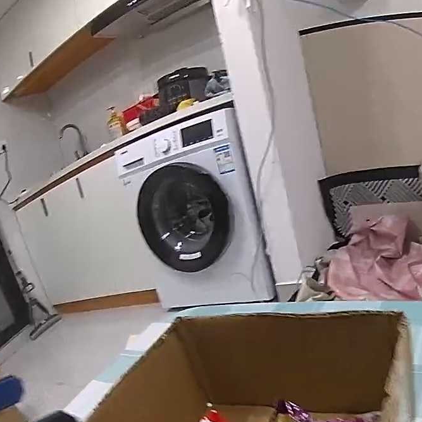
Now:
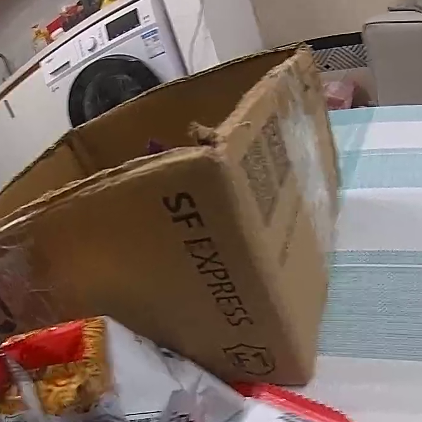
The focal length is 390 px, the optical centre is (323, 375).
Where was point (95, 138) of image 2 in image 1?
[202, 335]
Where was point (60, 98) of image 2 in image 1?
[130, 194]
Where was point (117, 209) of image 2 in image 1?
out of view
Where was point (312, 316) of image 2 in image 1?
out of view
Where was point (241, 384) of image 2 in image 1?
out of view
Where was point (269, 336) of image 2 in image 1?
out of view
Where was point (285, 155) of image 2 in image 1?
out of view
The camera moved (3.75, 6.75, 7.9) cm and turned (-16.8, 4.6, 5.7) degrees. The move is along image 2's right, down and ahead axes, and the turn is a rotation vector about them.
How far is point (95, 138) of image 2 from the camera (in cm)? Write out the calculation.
Same point in image 1: (202, 335)
Lens distortion: too large to triangulate
Depth by eye ~ 22.3 cm
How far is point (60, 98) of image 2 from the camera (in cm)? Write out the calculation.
Same point in image 1: (130, 194)
Lens distortion: too large to triangulate
Depth by eye ~ 112.5 cm
